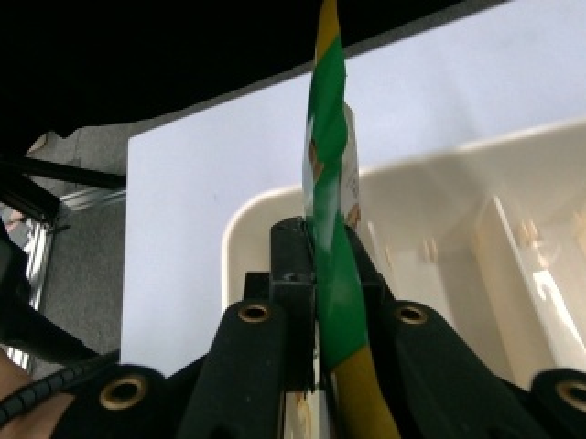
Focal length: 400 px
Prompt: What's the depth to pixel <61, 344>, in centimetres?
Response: Somewhere near 48.6cm.

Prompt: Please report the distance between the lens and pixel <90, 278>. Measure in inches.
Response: It's about 45.6in away.

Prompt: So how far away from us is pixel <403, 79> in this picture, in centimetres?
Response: Around 30.7cm.

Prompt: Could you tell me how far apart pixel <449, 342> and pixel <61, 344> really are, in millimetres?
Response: Around 546mm.

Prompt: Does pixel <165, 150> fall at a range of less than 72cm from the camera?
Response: Yep

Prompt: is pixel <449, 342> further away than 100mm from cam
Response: Nope

